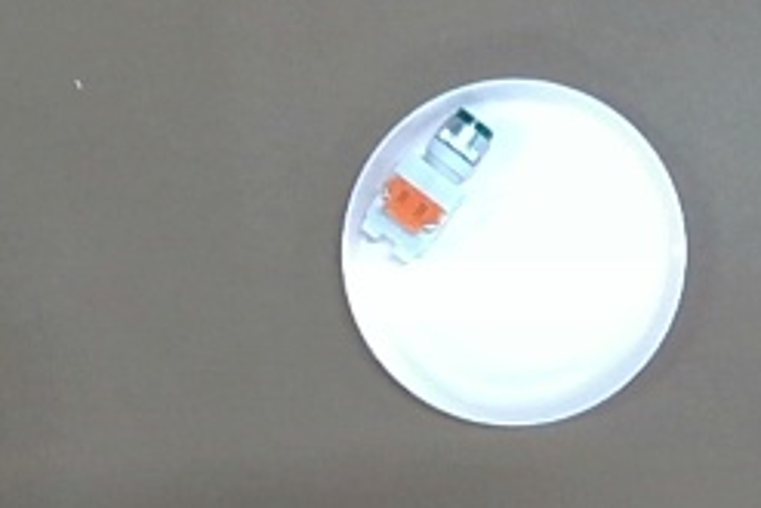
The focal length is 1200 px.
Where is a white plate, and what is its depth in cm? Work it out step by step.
Location: (543, 290)
Endpoints: (343, 252), (685, 252)
Apparent size = 685 - 343 = 342 px
Physical size ≈ 18.5 cm
Distance = focal length * physical size / apparent size = 1200 * 18.5 / 342 = 64.9 cm
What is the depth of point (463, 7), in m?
0.642
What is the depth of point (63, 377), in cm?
67.6
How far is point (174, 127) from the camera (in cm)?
65.7
